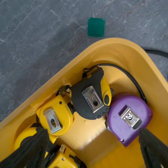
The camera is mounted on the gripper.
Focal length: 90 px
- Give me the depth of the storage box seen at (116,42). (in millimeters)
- 100 millimeters.
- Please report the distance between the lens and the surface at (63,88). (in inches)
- 5.8 inches.
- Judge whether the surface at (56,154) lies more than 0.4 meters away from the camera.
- Nope.
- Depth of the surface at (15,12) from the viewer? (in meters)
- 0.164 meters.
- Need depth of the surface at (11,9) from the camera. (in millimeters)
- 164 millimeters.
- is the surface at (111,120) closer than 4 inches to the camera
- Nope.
